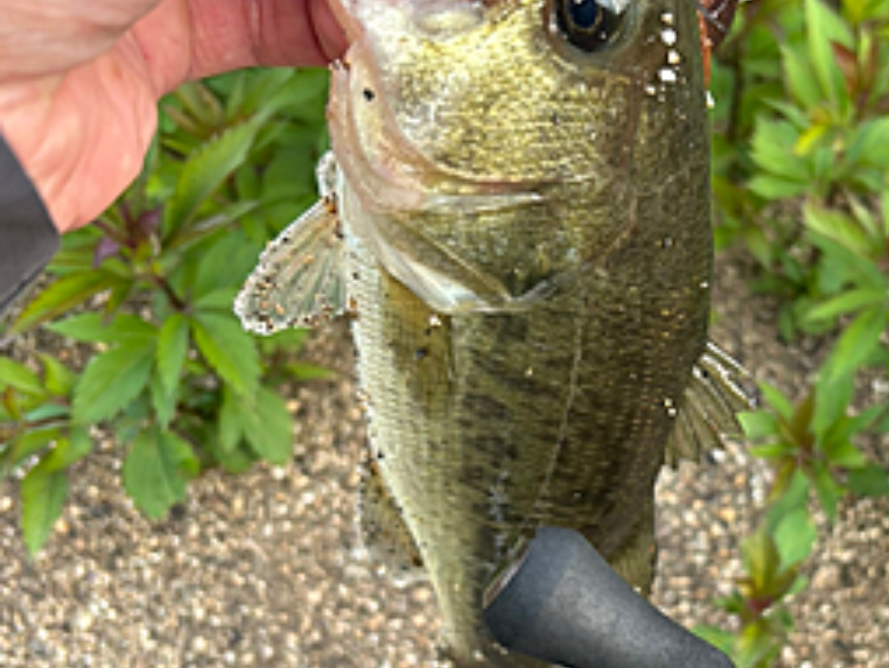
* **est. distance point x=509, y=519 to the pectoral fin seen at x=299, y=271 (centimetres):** 7.5
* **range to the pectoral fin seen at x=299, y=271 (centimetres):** 46.9
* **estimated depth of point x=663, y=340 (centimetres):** 46.2
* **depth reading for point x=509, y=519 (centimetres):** 49.1
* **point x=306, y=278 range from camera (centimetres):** 47.1
